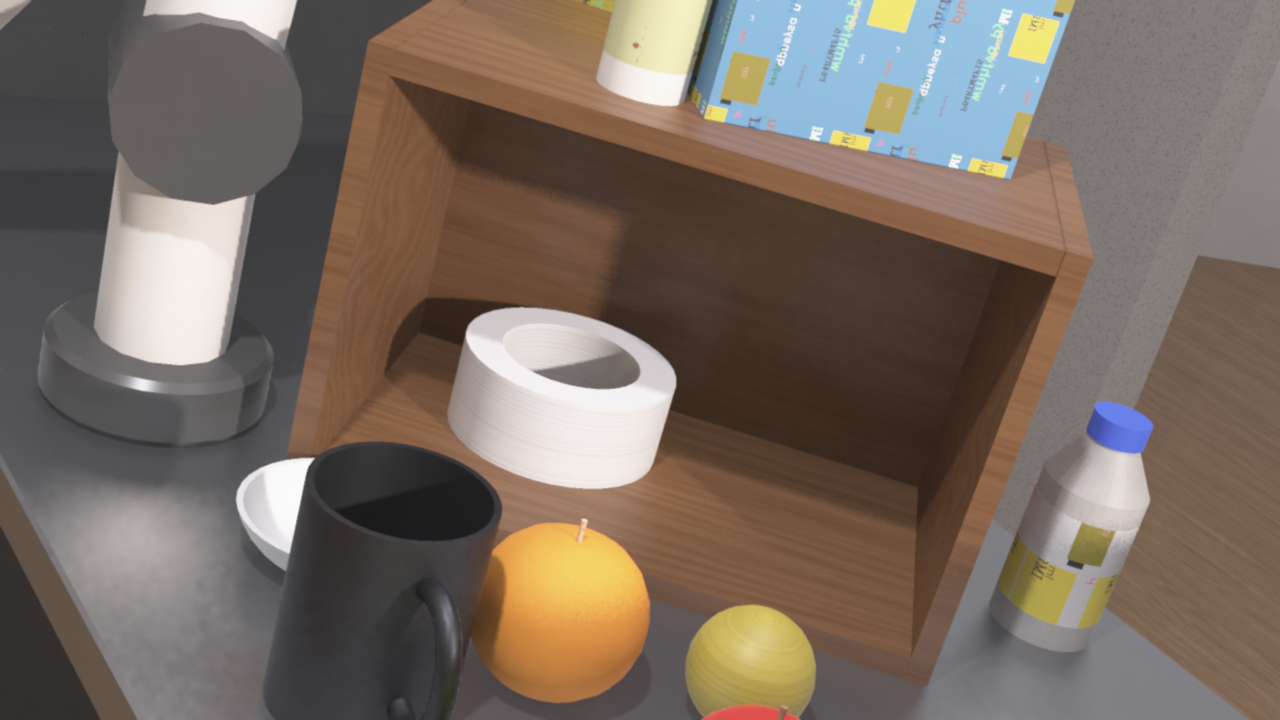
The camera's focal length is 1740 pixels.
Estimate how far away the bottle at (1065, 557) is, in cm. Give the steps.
Actual span ≈ 13.2 cm
Opposite edges: (1031, 643), (1127, 407)
Span in pixels = √((1127 − 1031)² + (643 − 407)²) = 255 px
Distance = focal length × actual span / span in pixels = 1740 × 13.2 / 255 = 90.1 cm
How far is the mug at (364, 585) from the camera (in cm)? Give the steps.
Actual span ≈ 7.5 cm
Opposite edges: (286, 570), (477, 609)
Span in pixels = √((477 − 286)² + (609 − 570)²) = 195 px
Distance = focal length × actual span / span in pixels = 1740 × 7.5 / 195 = 66.9 cm
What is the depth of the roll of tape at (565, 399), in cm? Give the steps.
Actual span ≈ 11.2 cm
Opposite edges: (457, 372), (663, 424)
Span in pixels = √((663 − 457)² + (424 − 372)²) = 212 px
Distance = focal length × actual span / span in pixels = 1740 × 11.2 / 212 = 91.9 cm
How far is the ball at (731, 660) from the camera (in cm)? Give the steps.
Actual span ≈ 5.5 cm
Opposite edges: (686, 660), (814, 661)
Span in pixels = √((814 − 686)² + (661 − 660)²) = 128 px
Distance = focal length × actual span / span in pixels = 1740 × 5.5 / 128 = 74.8 cm
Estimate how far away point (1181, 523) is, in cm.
344.8
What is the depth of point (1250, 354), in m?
4.543
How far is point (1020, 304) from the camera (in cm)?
83.1
